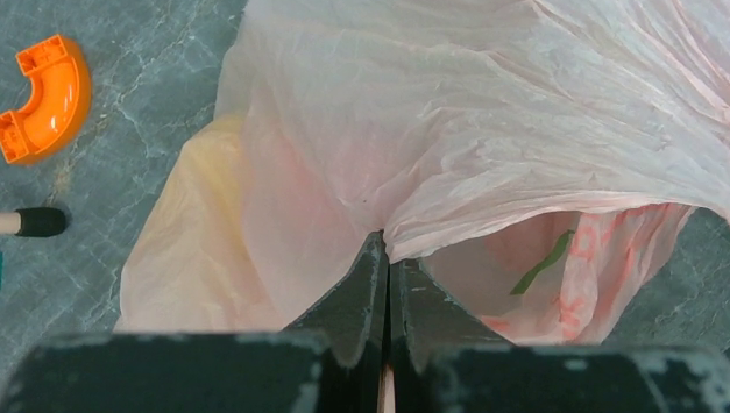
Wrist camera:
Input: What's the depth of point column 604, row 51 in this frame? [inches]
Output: 6.2 in
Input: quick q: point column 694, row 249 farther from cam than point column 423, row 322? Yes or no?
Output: Yes
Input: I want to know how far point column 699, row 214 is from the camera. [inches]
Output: 12.1 in
